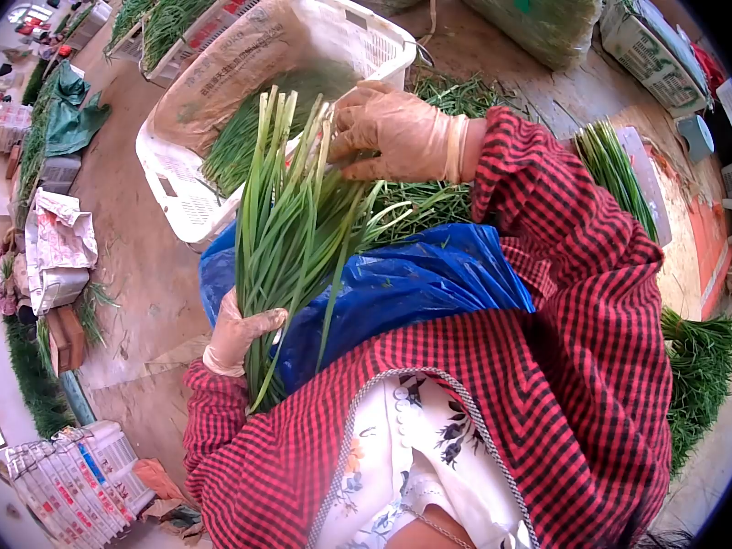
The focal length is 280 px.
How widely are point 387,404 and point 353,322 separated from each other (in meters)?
0.182

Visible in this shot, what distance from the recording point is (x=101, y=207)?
99.8 cm

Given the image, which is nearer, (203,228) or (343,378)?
(343,378)

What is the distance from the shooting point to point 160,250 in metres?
0.942

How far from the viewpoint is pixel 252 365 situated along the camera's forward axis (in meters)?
0.315

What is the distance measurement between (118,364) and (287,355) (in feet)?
4.815

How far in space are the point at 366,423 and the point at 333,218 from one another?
0.202 meters

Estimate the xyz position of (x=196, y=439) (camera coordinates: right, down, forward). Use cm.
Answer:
(-22.4, 22.4, 27.8)

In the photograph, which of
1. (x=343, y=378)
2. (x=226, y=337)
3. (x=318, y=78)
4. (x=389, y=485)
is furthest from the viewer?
(x=318, y=78)

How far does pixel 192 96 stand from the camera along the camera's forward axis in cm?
57.3

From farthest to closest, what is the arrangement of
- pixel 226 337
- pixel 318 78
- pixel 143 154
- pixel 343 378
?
1. pixel 318 78
2. pixel 143 154
3. pixel 226 337
4. pixel 343 378

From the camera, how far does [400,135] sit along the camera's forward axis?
201mm

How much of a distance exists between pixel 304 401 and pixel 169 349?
104.4cm

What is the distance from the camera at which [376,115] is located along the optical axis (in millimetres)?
205

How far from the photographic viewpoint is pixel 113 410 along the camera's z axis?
1082 millimetres

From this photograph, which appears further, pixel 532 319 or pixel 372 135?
pixel 532 319

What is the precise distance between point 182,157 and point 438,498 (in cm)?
100.3

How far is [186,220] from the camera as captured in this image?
549mm

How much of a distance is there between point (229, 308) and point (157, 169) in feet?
1.927

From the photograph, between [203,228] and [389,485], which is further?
[203,228]

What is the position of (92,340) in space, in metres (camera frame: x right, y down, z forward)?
(-1.713, 0.413, 1.089)

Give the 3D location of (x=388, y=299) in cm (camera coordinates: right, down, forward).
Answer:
(3.1, 3.5, 39.4)

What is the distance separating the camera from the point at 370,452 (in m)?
0.204
